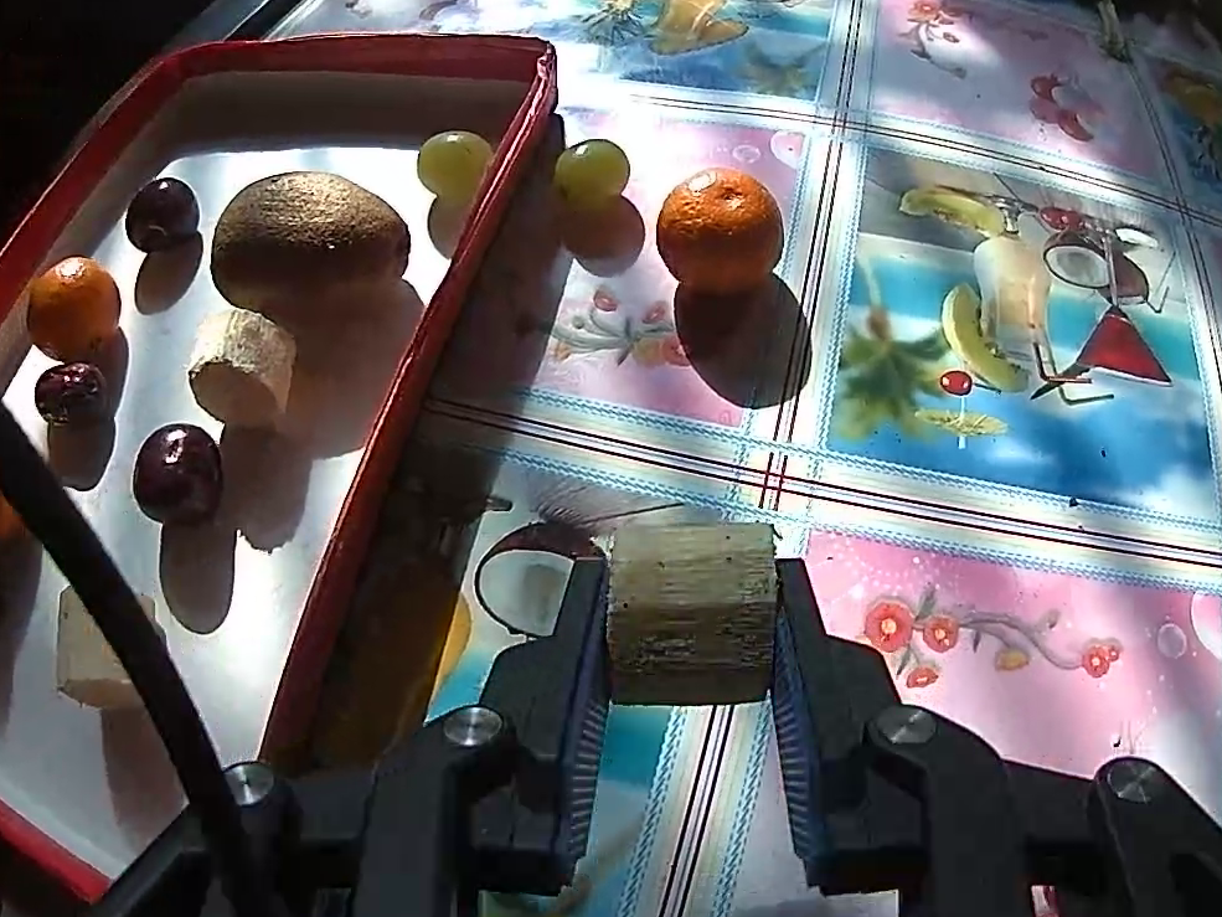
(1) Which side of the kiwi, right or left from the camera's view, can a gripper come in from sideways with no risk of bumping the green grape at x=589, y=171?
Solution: left
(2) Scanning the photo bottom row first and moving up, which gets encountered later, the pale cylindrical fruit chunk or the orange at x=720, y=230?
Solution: the orange
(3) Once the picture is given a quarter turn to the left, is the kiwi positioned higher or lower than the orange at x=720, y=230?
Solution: lower
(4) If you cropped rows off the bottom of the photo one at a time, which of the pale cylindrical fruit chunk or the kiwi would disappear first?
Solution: the pale cylindrical fruit chunk
